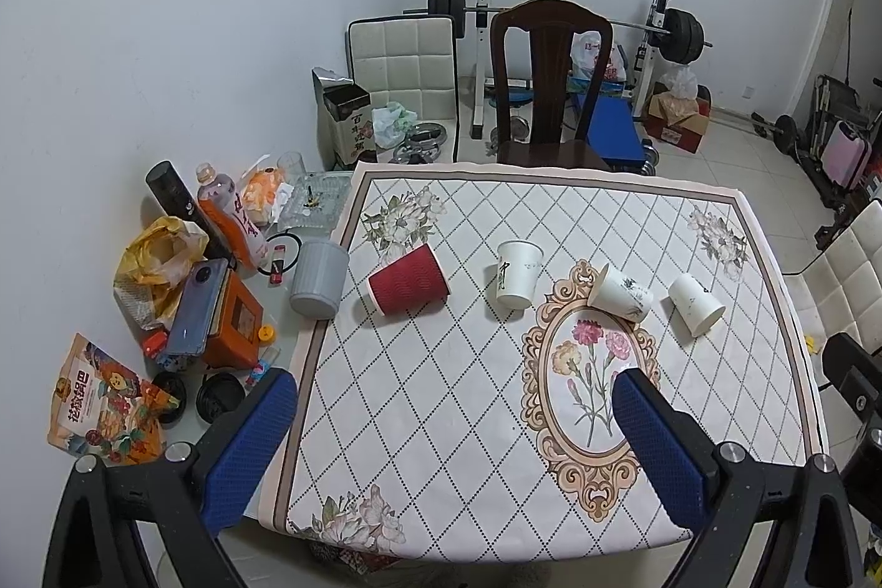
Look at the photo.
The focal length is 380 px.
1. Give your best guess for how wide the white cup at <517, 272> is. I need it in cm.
Roughly 6.3cm.
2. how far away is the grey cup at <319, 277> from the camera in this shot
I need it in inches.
21.4in or so.
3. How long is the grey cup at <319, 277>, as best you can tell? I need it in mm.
around 126mm
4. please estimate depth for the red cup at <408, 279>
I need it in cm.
Approximately 53.3cm.
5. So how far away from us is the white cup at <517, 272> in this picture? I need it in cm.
Its depth is about 54.5cm.
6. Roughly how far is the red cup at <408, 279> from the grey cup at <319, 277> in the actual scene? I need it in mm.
Close to 135mm.
